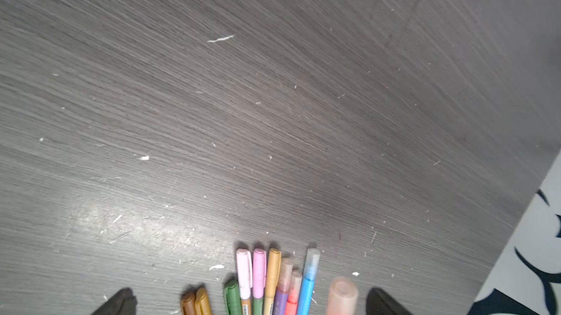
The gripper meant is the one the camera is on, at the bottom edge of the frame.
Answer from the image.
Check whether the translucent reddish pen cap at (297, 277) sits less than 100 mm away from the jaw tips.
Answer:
no
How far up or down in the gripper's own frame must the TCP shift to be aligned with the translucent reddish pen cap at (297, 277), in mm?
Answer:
It's 156 mm down.
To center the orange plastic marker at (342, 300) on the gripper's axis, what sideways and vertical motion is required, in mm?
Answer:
Move 60 mm right and 48 mm down.
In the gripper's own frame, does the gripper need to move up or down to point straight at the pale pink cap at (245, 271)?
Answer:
It's down.
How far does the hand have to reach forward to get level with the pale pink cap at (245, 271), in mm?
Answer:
125 mm or so.
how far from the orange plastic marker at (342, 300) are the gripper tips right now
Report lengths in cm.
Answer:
8.4 cm away.
